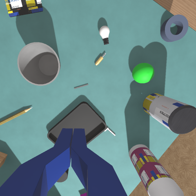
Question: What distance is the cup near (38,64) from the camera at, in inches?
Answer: About 12.4 in.

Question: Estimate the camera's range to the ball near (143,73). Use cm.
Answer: 31.0 cm or so.

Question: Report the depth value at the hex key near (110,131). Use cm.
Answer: Approximately 39.1 cm.

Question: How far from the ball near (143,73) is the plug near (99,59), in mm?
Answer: About 114 mm, straight-line.

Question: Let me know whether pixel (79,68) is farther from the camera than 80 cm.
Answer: No.

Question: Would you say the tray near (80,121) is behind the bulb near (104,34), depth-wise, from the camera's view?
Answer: Yes.

